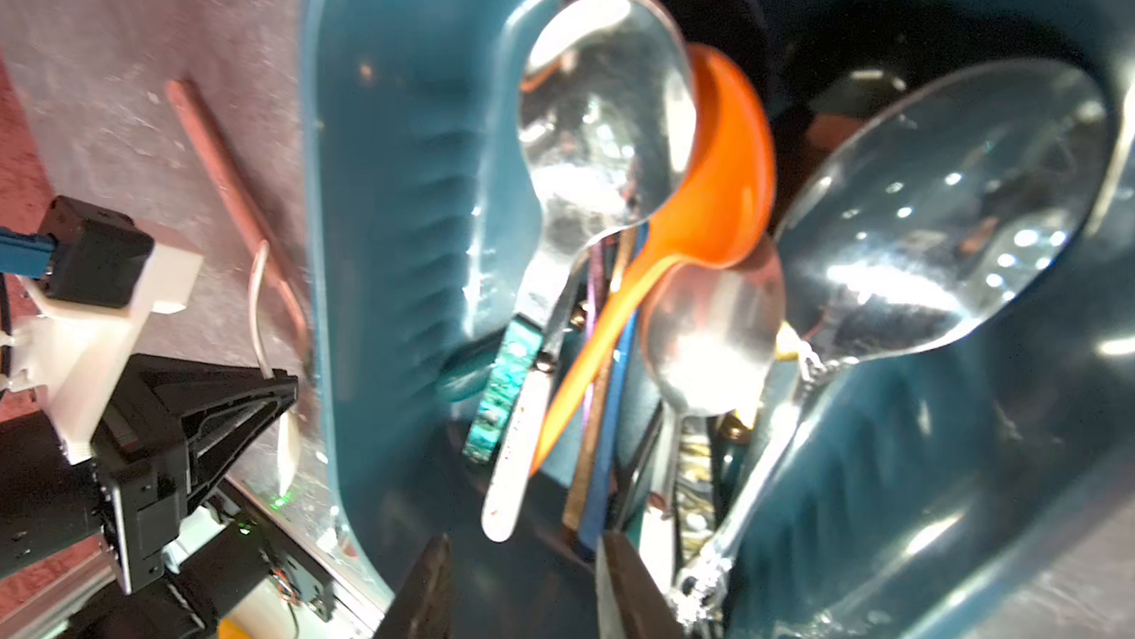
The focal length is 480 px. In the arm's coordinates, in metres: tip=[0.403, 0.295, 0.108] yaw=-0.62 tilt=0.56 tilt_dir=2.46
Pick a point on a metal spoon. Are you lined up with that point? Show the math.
Metal spoon: at (712, 313)
Where the gripper would land: (672, 344)
Offset right in the image ≈ 0.018 m
Offset up in the image ≈ 0.034 m
Image right, in the arm's axes = (cos(yaw), sin(yaw)) = (cos(-0.62), sin(-0.62)) = (0.814, -0.581)
Image up, in the arm's axes = (-sin(yaw), cos(yaw)) = (0.581, 0.814)
Move = offset right * image right + offset up * image up = 0.018 * (0.814, -0.581) + 0.034 * (0.581, 0.814) = (0.034, 0.017) m
New position = tip + move = (0.403, 0.295) + (0.034, 0.017) = (0.437, 0.312) m
Distance to move = sqrt(0.034^2 + 0.017^2) = 0.038 m
Lined up (within 0.02 m)? 0.038 >= 0.02, so no
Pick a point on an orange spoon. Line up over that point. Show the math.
Orange spoon: at (707, 226)
Where the gripper would land: (672, 344)
Offset right in the image ≈ 0.014 m
Offset up in the image ≈ 0.053 m
Image right, in the arm's axes = (cos(yaw), sin(yaw)) = (cos(-0.62), sin(-0.62)) = (0.814, -0.581)
Image up, in the arm's axes = (-sin(yaw), cos(yaw)) = (0.581, 0.814)
Move = offset right * image right + offset up * image up = 0.014 * (0.814, -0.581) + 0.053 * (0.581, 0.814) = (0.042, 0.035) m
New position = tip + move = (0.403, 0.295) + (0.042, 0.035) = (0.445, 0.330) m
Distance to move = sqrt(0.042^2 + 0.035^2) = 0.055 m
Lined up to begin with (within 0.02 m)? 0.055 >= 0.02, so no
